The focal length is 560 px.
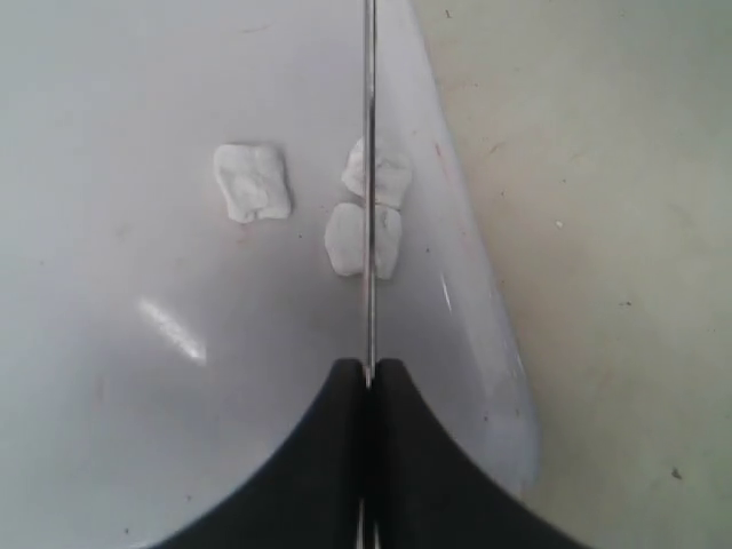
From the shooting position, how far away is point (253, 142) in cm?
20.7

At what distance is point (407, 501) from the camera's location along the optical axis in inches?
2.68

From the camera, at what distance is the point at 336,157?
22.2 cm

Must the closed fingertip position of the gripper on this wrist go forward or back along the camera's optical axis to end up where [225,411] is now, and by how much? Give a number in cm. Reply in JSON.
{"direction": "forward", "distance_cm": 4.5}

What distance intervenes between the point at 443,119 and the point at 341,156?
0.056 metres

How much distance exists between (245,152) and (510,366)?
12.5 centimetres

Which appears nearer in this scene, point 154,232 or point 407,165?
point 154,232

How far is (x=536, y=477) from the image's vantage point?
8.01 inches

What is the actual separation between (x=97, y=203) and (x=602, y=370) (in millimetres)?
204

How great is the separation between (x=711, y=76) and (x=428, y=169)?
0.941 feet

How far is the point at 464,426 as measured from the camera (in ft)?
0.649

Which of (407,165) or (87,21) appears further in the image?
(407,165)

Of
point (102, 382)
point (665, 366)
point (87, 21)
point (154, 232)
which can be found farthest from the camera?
point (665, 366)

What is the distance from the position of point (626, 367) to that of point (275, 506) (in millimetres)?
220

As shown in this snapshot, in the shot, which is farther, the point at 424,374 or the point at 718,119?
the point at 718,119

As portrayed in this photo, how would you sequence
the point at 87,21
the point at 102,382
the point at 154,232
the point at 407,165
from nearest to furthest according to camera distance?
the point at 102,382
the point at 154,232
the point at 87,21
the point at 407,165

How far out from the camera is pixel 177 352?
16.6cm

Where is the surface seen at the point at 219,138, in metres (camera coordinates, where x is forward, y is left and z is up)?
(0.201, 0.052, 0.039)

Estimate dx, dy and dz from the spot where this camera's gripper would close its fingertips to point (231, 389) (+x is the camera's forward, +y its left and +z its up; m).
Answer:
(0.049, 0.041, -0.010)

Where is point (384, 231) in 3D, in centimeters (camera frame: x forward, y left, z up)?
(21.7, -0.8, 0.7)

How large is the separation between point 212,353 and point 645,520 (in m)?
0.176

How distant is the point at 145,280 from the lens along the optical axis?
17.0 cm

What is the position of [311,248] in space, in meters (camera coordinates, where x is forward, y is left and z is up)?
(0.200, 0.019, 0.000)

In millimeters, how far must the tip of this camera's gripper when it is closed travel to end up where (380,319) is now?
81

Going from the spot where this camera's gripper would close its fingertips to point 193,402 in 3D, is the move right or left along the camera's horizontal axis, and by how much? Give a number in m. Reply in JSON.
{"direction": "left", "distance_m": 0.051}

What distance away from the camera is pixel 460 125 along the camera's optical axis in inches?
10.42

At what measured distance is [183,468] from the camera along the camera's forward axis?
0.506ft
